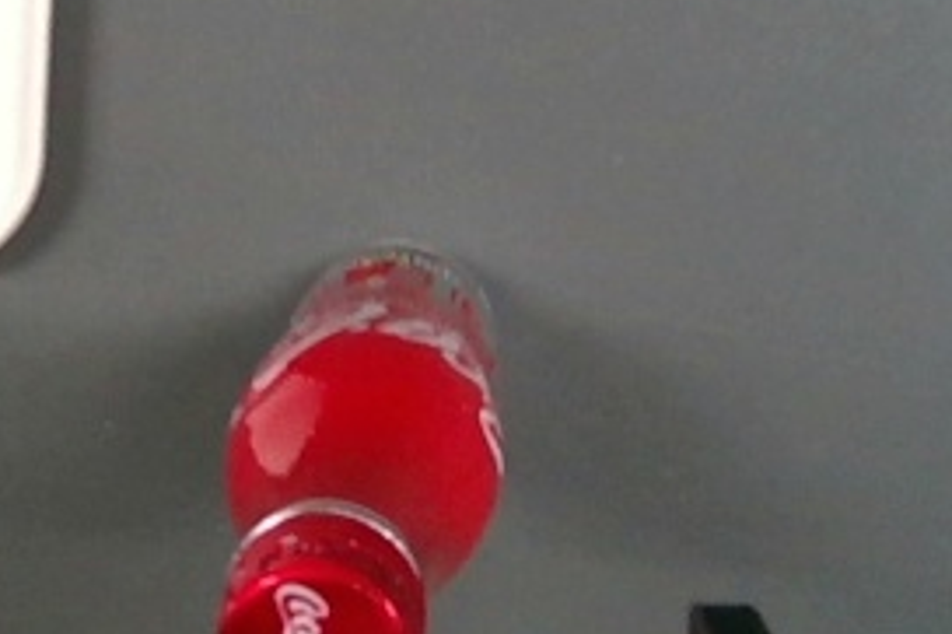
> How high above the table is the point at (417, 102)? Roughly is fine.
0.00 m
